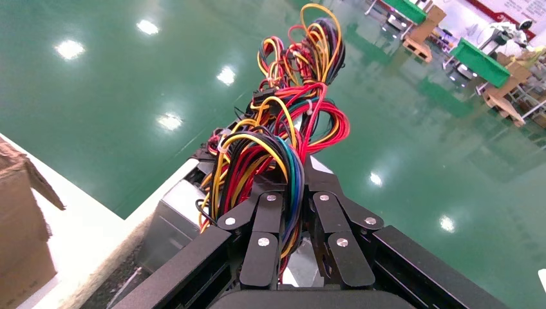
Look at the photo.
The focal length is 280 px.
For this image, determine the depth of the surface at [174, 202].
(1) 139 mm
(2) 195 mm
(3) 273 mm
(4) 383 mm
3
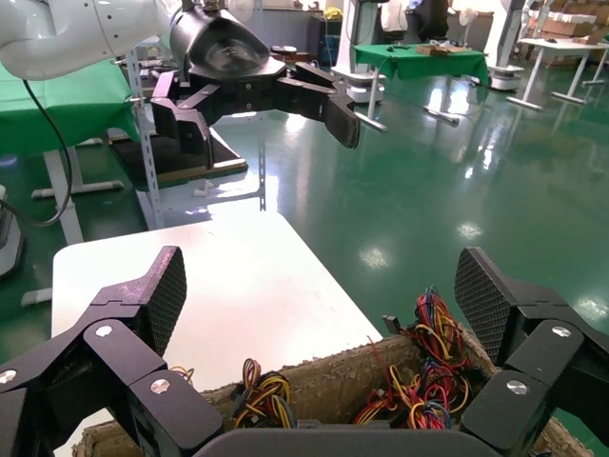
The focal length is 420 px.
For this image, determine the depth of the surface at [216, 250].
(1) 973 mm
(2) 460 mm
1
